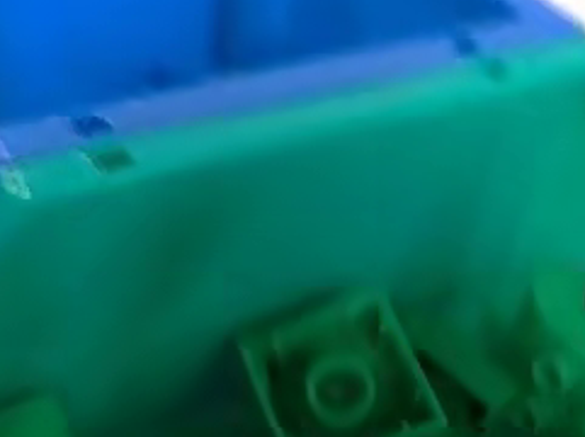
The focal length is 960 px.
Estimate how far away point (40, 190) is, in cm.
16.4
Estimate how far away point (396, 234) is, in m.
0.216
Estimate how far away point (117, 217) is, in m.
0.174
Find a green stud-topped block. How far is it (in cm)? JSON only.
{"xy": [350, 404], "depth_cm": 20.2}
